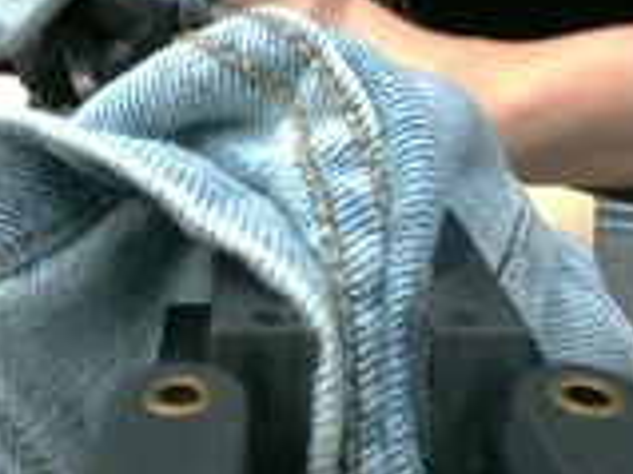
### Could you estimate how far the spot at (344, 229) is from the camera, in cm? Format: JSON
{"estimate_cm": 9.7}

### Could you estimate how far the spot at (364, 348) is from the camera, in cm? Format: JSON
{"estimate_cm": 9.2}

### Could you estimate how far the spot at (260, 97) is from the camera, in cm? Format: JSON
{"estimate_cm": 11.5}

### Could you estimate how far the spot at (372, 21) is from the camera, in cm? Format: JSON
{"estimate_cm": 24.2}

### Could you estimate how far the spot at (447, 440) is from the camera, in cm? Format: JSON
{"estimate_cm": 8.6}

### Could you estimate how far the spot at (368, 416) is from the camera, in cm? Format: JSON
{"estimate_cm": 9.1}

